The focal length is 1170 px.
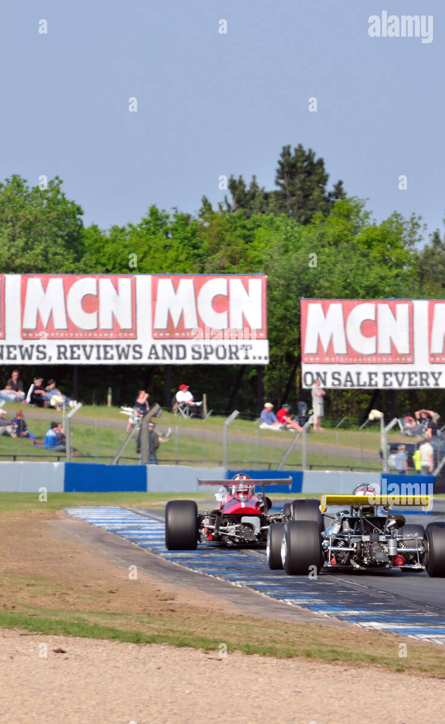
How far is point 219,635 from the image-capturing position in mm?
10404

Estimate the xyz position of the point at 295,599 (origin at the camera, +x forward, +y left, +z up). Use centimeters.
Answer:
(1350, -84, -273)

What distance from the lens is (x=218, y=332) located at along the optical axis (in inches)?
1589

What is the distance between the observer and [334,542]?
15.3 m

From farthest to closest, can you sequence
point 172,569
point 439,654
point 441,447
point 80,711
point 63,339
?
1. point 63,339
2. point 441,447
3. point 172,569
4. point 439,654
5. point 80,711

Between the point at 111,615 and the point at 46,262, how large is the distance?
6036 centimetres

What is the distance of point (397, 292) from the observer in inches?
2467

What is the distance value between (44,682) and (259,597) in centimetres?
591

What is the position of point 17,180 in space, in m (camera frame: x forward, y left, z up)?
(75.75, 13.23, 11.67)

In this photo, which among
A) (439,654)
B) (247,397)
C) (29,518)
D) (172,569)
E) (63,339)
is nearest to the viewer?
(439,654)

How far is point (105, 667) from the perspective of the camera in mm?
8694

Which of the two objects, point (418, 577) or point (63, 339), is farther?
point (63, 339)

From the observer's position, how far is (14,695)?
7625 millimetres

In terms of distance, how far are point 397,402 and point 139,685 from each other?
40249 millimetres

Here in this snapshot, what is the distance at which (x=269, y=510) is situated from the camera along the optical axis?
2050 cm

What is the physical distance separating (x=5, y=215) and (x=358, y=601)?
64285mm

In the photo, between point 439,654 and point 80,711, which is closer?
point 80,711

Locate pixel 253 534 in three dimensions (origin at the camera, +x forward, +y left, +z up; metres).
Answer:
(18.57, -0.50, -2.72)

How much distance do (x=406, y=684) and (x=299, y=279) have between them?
49229mm

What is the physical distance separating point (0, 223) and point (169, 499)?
157ft

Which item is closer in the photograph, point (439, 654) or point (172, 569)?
point (439, 654)

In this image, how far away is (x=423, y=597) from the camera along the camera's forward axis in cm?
1349

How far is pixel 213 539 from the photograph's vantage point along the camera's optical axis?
1846 cm
